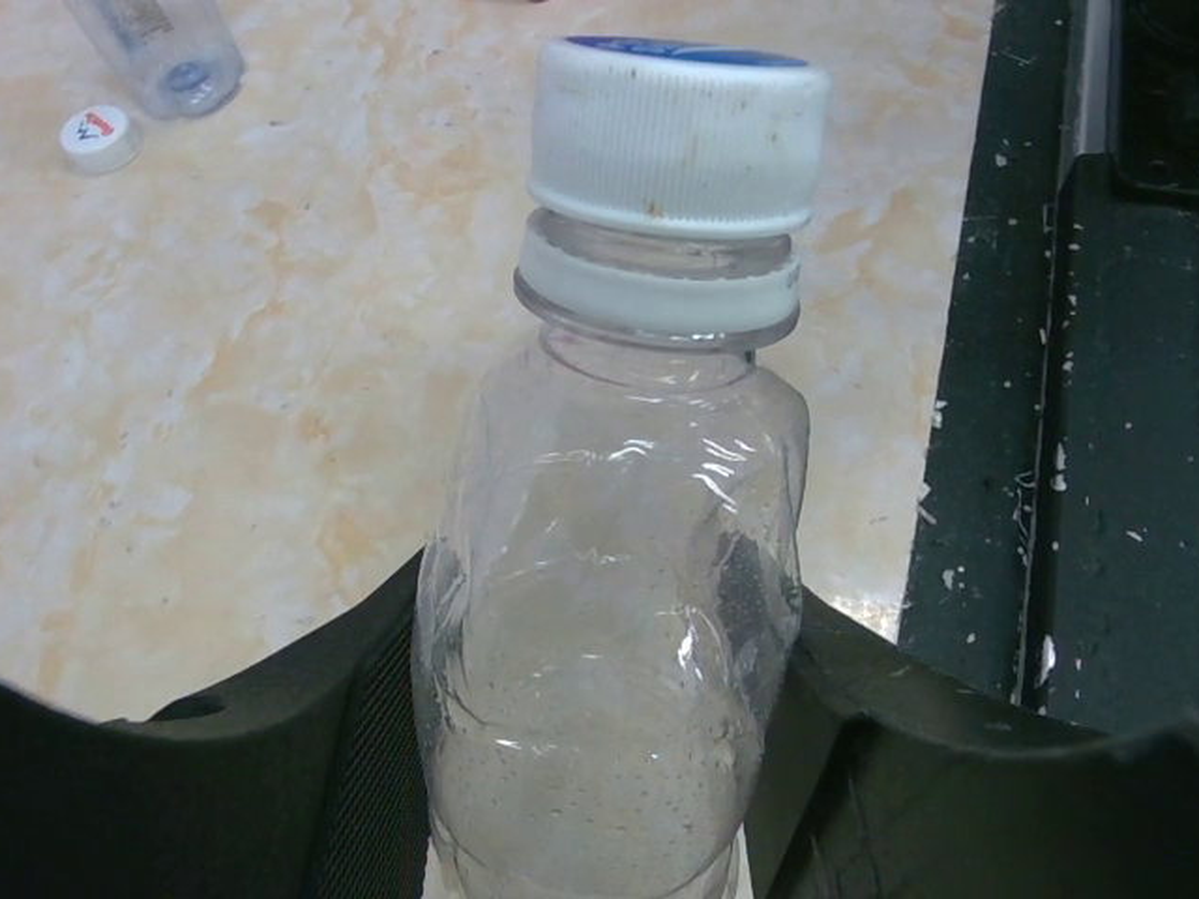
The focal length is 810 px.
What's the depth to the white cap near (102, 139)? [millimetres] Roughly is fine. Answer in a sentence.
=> It's 359 millimetres away.
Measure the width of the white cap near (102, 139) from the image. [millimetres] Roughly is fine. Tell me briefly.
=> 32 millimetres or so.
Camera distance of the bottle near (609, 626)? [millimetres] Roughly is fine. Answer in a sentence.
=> I'd say 86 millimetres.
